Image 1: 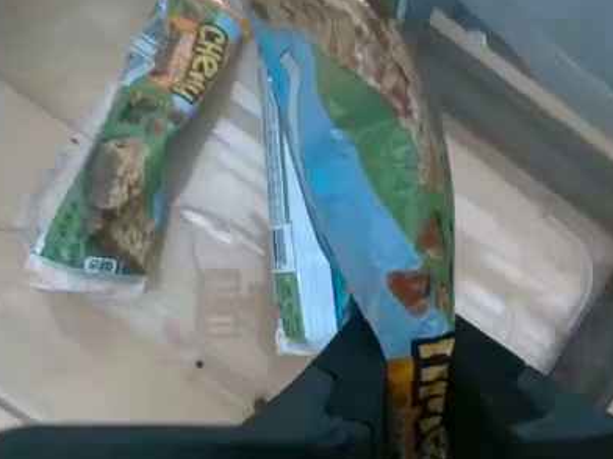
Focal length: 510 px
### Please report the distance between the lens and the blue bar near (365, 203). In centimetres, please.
7.7

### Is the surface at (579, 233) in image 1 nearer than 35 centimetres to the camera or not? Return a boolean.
true

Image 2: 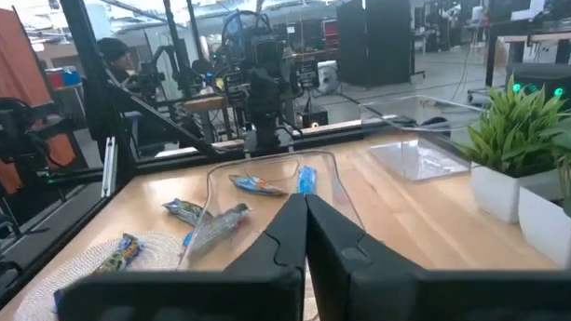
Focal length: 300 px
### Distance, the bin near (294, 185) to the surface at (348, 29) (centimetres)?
386.5

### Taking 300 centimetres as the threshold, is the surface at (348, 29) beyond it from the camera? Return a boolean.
true

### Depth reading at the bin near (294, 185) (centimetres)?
58.1

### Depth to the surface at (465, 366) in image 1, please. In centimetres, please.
7.4

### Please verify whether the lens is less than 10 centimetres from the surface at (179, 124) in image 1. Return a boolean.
false

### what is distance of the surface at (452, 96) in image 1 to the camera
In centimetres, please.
22.1

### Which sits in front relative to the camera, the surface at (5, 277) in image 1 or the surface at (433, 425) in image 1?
surface at (433, 425) in image 1

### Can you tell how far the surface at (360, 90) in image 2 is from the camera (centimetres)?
403.1

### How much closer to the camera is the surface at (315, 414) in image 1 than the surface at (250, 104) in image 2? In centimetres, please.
52.0

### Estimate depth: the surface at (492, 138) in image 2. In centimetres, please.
36.6

